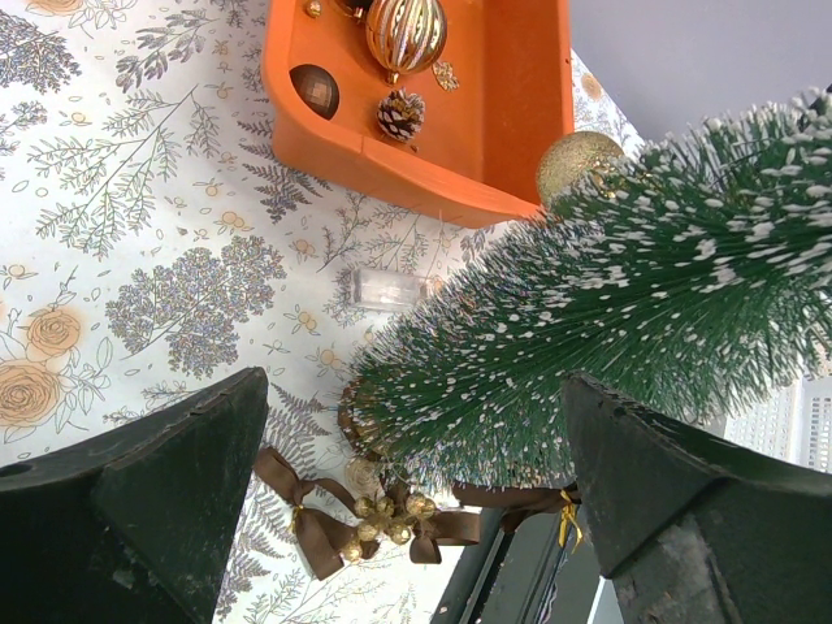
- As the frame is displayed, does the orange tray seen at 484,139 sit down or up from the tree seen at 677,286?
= up
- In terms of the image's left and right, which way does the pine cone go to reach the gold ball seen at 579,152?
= right
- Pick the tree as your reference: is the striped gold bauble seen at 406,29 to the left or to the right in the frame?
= left
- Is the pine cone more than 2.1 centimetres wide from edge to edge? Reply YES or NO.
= YES
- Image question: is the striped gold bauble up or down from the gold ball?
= up
